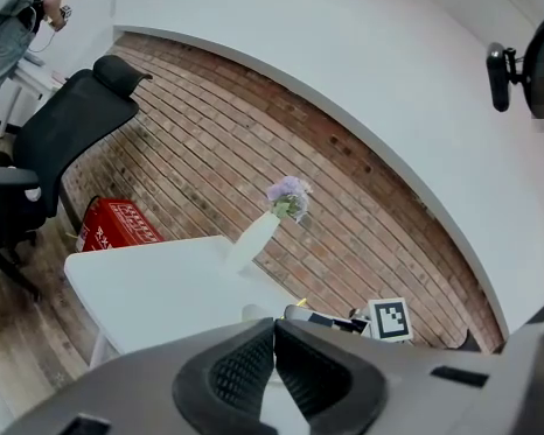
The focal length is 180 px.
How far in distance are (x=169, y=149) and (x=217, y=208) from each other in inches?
16.31

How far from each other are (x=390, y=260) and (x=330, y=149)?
554mm

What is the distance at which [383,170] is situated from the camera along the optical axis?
2.285 ft

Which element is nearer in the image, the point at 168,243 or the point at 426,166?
the point at 168,243

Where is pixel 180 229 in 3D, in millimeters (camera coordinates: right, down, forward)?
(-430, 50, 775)

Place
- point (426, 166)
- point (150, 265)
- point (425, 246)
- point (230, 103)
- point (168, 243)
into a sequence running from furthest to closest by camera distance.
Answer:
1. point (230, 103)
2. point (425, 246)
3. point (426, 166)
4. point (168, 243)
5. point (150, 265)

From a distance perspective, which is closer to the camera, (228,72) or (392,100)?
(392,100)

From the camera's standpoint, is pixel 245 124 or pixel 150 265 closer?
pixel 150 265

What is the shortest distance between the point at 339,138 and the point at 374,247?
1.651ft

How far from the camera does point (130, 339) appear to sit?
0.153m

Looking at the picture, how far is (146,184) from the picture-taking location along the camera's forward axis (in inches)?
31.80

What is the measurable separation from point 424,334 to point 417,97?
1.145 m

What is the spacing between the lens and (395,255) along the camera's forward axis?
0.676 metres

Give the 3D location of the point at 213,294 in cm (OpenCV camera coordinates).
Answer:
(-13.2, 17.0, 35.9)

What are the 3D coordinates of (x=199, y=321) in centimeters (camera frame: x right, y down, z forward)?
(-12.9, 18.0, 26.6)

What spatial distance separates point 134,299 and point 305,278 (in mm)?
626

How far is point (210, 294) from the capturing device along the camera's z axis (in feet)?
1.162

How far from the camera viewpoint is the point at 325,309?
27.41 inches

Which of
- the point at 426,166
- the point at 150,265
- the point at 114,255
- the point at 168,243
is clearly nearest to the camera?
the point at 114,255

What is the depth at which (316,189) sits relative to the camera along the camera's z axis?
28.44 inches

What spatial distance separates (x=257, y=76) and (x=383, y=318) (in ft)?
3.486

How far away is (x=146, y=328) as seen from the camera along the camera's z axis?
0.185 meters

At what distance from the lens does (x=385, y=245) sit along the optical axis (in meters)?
0.683
